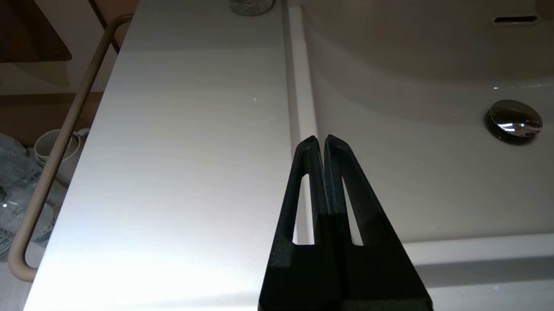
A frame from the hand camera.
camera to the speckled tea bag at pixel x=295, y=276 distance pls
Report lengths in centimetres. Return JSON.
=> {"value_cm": null}
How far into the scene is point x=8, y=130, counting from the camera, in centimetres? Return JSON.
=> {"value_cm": 79.7}
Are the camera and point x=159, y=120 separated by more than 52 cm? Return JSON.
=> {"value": false}
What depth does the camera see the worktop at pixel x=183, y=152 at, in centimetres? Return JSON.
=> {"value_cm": 33.3}
